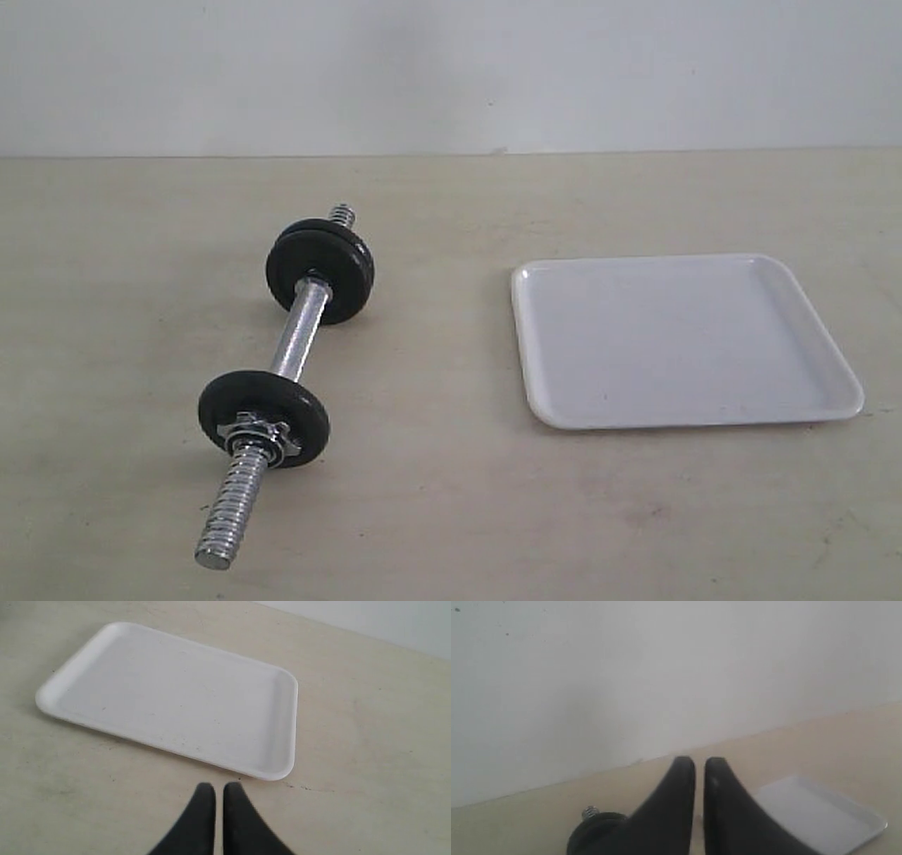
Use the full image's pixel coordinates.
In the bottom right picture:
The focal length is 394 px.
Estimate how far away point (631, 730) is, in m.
0.769
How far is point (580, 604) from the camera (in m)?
0.646
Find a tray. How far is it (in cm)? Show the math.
Location: (820, 816)
Opposite edges: (761, 787), (866, 842)
Apparent size = √((866 − 761)² + (842 − 787)²) = 119 px
Real size ≈ 19.2 cm
Depth = focal length × real size / apparent size = 394 × 19.2 / 119 = 63.6 cm
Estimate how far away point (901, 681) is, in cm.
112.6
